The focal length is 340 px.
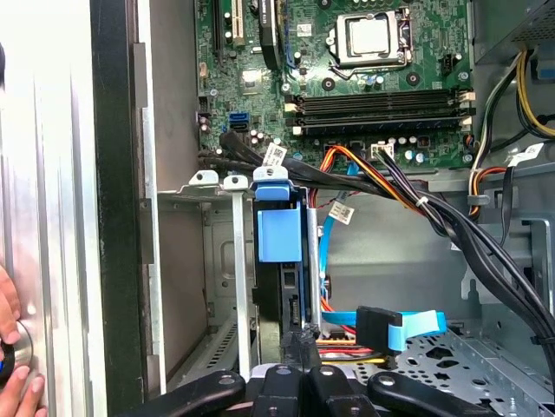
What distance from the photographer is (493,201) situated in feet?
0.871

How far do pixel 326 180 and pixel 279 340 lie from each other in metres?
0.118

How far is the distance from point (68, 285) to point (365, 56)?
0.362 m

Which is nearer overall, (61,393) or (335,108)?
(335,108)

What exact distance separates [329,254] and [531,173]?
169mm

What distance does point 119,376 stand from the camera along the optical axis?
0.160 meters

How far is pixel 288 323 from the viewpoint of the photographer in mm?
176

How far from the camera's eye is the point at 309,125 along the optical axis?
304 millimetres

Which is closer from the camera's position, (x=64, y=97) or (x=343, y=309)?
(x=343, y=309)

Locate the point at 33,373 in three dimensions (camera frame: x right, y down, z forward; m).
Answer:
(-0.249, 0.164, 0.345)

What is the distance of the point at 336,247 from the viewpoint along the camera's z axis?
32.6 cm

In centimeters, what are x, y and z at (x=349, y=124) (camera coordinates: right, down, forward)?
(5.7, -7.0, 27.5)

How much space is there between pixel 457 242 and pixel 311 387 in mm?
173

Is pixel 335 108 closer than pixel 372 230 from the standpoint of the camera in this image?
Yes

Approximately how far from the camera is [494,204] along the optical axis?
26.4 centimetres

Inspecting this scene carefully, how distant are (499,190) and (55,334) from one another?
0.431 metres

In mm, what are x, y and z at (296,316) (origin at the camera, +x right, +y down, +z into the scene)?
(10, 54, 177)

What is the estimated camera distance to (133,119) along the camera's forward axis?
0.162 m

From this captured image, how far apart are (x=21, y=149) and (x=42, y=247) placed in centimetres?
10.3

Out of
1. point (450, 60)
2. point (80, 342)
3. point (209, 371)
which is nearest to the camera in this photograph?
point (209, 371)

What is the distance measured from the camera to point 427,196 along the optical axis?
0.255 metres

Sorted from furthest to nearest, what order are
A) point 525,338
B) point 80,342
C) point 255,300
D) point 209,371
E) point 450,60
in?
point 80,342, point 450,60, point 525,338, point 209,371, point 255,300

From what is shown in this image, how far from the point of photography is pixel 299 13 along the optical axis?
312mm
